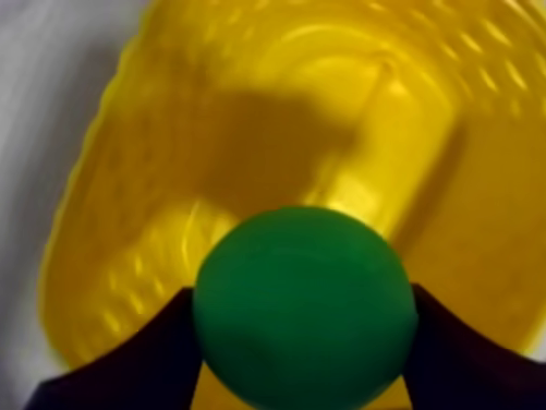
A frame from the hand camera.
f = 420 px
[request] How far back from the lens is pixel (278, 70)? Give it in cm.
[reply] 23.8 cm
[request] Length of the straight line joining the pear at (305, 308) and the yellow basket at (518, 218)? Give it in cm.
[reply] 12.9 cm
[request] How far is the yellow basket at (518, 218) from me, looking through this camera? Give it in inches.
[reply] 6.8 in
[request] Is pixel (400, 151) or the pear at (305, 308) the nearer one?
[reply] the pear at (305, 308)
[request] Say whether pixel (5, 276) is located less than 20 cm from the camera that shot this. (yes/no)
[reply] no
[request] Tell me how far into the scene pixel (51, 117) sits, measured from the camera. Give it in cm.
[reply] 25.3 cm
